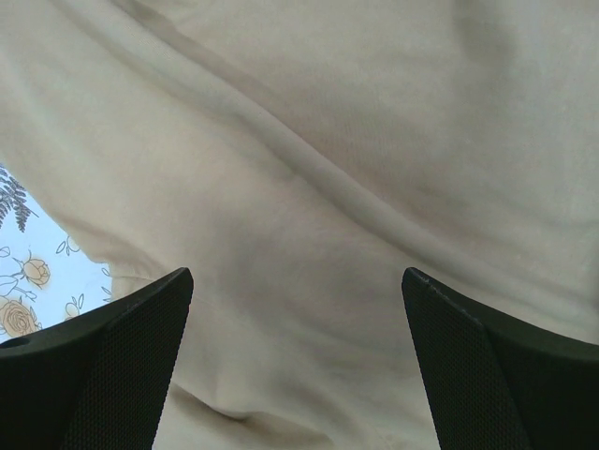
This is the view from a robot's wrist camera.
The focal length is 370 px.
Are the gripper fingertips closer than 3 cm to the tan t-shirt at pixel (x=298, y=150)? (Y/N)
N
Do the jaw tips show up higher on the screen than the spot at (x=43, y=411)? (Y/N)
Y
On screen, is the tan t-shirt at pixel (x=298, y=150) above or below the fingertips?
above
